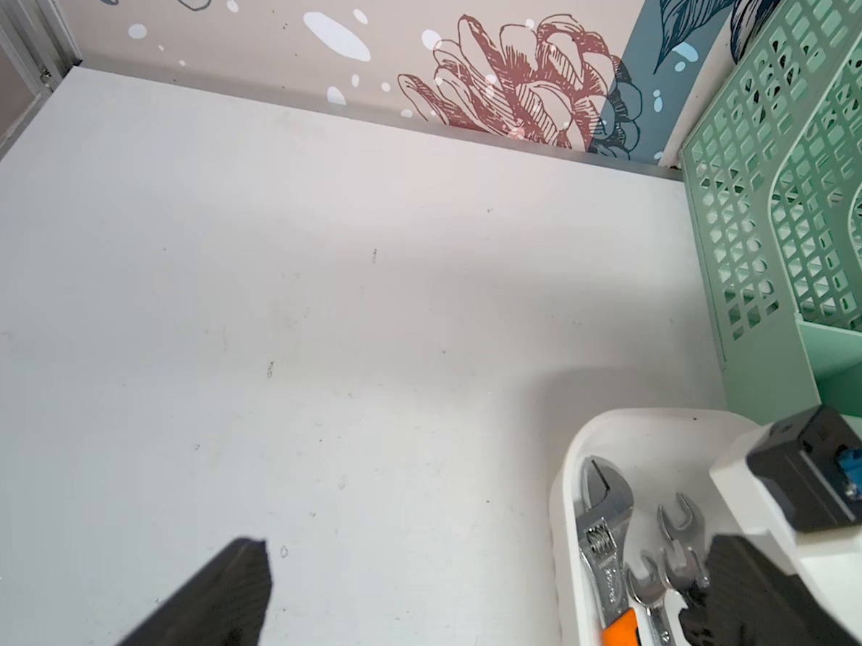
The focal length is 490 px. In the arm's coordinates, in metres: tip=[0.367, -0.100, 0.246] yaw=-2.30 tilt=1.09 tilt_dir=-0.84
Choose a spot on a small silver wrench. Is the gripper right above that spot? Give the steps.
Small silver wrench: at (645, 591)
Where the gripper would land: (403, 612)
Error right in the picture ~ 0.154 m
Error up in the picture ~ 0.011 m
Picture right, in the arm's axes = (cos(yaw), sin(yaw)) = (cos(-2.30), sin(-2.30)) = (-0.666, -0.746)
Picture up, in the arm's axes = (-sin(yaw), cos(yaw)) = (0.746, -0.666)
Move = error right * picture right + error up * picture up = 0.154 * (-0.666, -0.746) + 0.011 * (0.746, -0.666) = (-0.094, -0.122) m
Target = tip + move = (0.367, -0.100) + (-0.094, -0.122) = (0.273, -0.222) m
Distance to move = sqrt((-0.094)**2 + (-0.122)**2) = 0.154 m
Lined up (within 0.02 m)? 0.154 >= 0.02, so no
